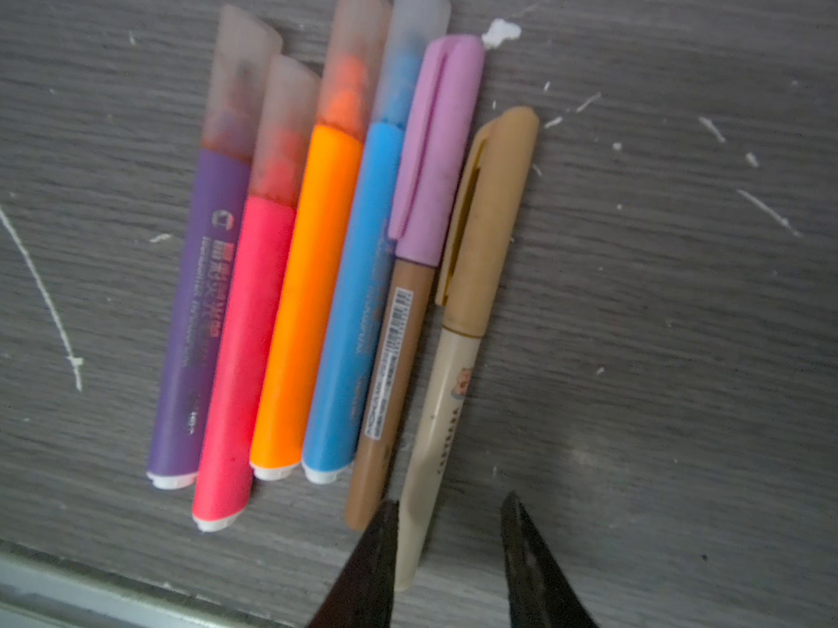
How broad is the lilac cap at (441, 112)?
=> 0.6 in
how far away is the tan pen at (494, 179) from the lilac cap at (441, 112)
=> 0.8 in
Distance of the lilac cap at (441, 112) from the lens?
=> 3.6 in
